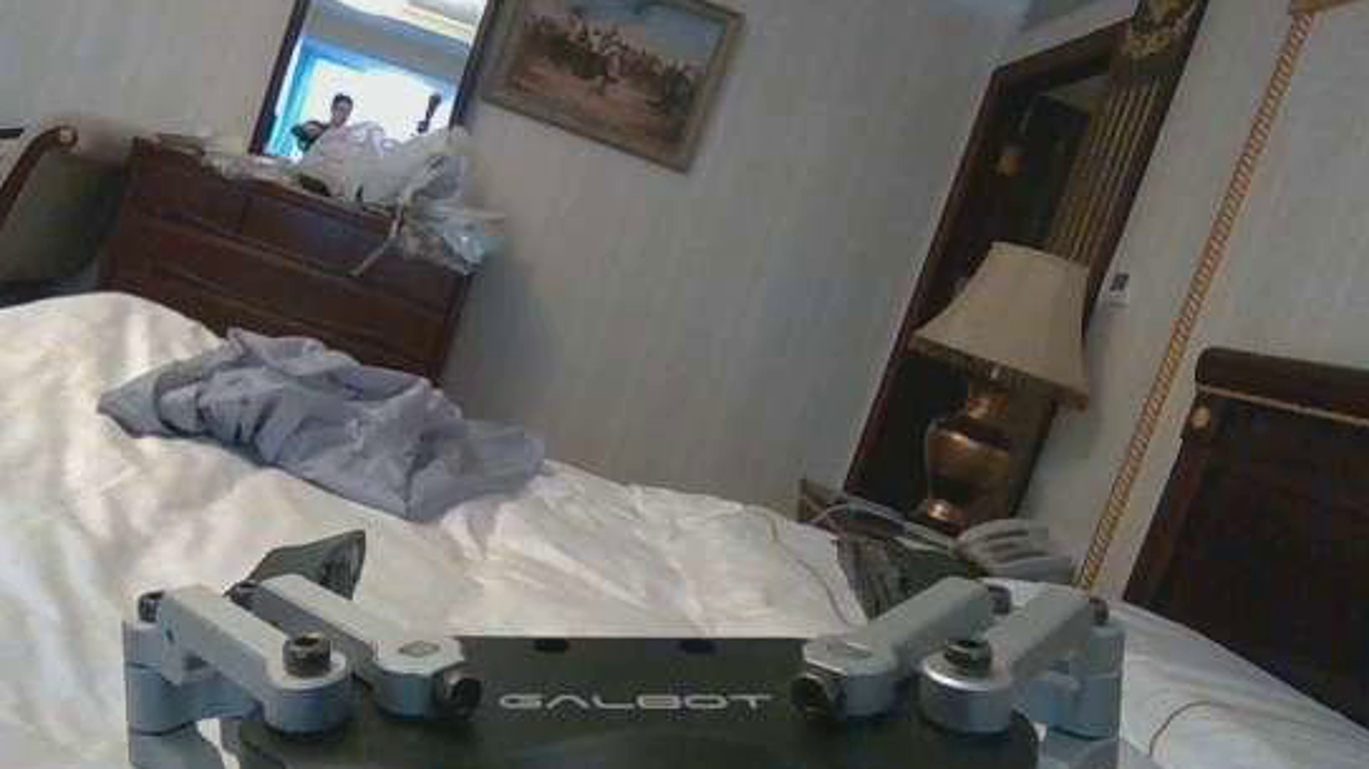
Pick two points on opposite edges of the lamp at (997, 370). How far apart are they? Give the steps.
Physical span ≈ 60.5 cm
Edges: (995, 488), (1000, 244)
Span in pixels = √((1000 - 995)² + (488 - 244)²) = 244 px
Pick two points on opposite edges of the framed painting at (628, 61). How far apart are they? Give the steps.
Physical span ≈ 80.0 cm
Edges: (512, 19), (716, 94)
Span in pixels = √((716 - 512)² + (94 - 19)²) = 217 px
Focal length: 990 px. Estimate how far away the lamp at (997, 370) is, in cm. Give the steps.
Depth = focal length · physical span / span in pixels = 990 · 60.5 / 244 = 245.5 cm
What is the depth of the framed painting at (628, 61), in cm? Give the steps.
Depth = focal length · physical span / span in pixels = 990 · 80.0 / 217 = 365.0 cm
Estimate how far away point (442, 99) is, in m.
3.621
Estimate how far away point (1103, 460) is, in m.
2.306
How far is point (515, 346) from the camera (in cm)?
374.7
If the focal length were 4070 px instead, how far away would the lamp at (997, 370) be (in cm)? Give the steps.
Depth = focal length · physical span / span in pixels = 4070 · 60.5 / 244 = 1009.2 cm
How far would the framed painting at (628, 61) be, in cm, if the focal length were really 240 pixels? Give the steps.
Depth = focal length · physical span / span in pixels = 240 · 80.0 / 217 = 88.5 cm
